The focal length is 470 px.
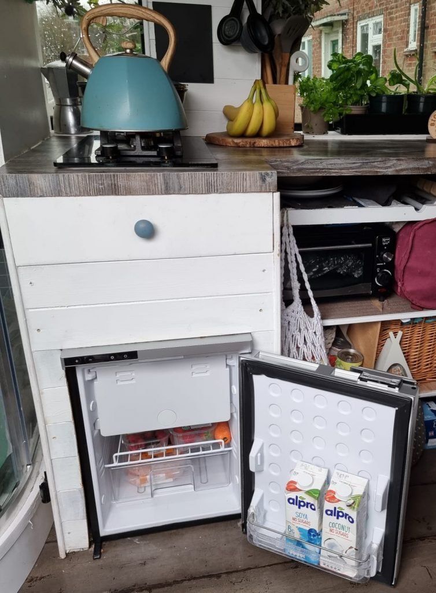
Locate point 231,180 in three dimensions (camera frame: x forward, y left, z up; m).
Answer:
(1.00, -0.03, 0.25)

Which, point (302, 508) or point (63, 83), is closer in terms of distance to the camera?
point (302, 508)

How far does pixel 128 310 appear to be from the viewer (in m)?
1.07

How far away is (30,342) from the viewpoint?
106 centimetres

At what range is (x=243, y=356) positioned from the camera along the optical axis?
3.68 feet

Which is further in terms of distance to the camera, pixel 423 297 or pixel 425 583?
pixel 423 297

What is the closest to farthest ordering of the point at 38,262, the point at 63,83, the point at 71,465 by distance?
the point at 38,262, the point at 71,465, the point at 63,83

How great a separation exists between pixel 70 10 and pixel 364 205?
1.26 meters

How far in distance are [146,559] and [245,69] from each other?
1676mm

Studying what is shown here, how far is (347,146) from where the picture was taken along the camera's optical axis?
60.2 inches

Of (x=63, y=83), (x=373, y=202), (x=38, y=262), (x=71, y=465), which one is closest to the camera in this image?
(x=38, y=262)

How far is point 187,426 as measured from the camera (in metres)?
1.43

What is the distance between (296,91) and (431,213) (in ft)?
2.53

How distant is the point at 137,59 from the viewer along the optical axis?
105 cm

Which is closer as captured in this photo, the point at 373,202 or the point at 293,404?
the point at 293,404

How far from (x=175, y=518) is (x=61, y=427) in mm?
442

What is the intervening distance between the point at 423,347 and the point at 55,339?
3.83 ft

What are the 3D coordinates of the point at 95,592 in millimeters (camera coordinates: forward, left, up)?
(1174, 303, -731)

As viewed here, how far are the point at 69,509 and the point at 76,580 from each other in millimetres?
171

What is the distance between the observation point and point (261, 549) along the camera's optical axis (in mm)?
1281

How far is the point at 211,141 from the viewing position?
5.32ft

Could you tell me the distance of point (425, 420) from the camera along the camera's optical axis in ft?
5.27

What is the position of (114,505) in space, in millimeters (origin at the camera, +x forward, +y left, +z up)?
(1368, 298, -601)
